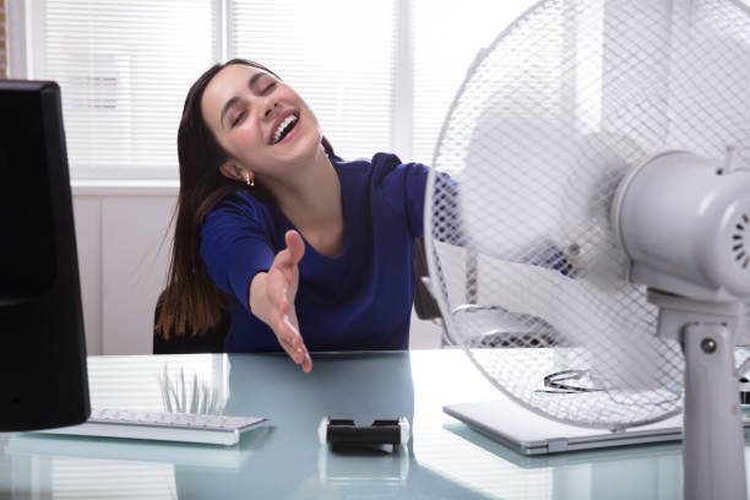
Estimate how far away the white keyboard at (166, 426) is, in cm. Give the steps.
Endpoints: (35, 432), (237, 444)
Physical span ≈ 23.1 cm
Span in the image = √((237 − 35)² + (444 − 432)²) = 202 px
Focal length ≈ 860 px
Depth = focal length × physical span / span in the image = 860 × 23.1 / 202 = 98.3 cm
